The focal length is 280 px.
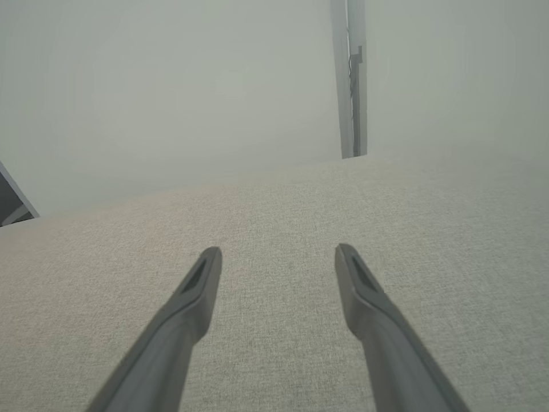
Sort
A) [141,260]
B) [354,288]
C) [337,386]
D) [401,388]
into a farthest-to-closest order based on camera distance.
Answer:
1. [141,260]
2. [337,386]
3. [354,288]
4. [401,388]

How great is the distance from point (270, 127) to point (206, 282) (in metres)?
0.66

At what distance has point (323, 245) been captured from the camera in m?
0.28

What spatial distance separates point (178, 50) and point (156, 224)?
441mm

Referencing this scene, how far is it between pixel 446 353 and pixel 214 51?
0.67m

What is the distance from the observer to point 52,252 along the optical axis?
378 mm

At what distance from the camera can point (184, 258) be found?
301 millimetres

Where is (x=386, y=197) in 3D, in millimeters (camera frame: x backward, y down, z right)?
(-337, -10, 134)

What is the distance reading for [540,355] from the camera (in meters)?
0.17

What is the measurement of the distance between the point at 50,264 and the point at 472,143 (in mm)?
625

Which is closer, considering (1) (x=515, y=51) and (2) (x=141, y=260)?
(2) (x=141, y=260)

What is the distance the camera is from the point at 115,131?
27.39 inches

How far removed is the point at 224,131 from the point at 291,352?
606 millimetres

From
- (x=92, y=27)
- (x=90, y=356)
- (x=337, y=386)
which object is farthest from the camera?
(x=92, y=27)

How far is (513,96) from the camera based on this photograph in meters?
0.67

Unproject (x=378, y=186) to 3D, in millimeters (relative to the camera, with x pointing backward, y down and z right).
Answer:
(-366, -26, 135)

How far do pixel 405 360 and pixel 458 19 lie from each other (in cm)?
78.6

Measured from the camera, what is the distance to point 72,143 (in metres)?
0.70

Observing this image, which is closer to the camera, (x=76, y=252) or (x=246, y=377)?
(x=246, y=377)

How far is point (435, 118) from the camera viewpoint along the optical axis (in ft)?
2.32

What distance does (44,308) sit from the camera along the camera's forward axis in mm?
279

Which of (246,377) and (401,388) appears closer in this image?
(401,388)

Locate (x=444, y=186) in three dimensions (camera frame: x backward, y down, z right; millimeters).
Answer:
(-339, -24, 206)
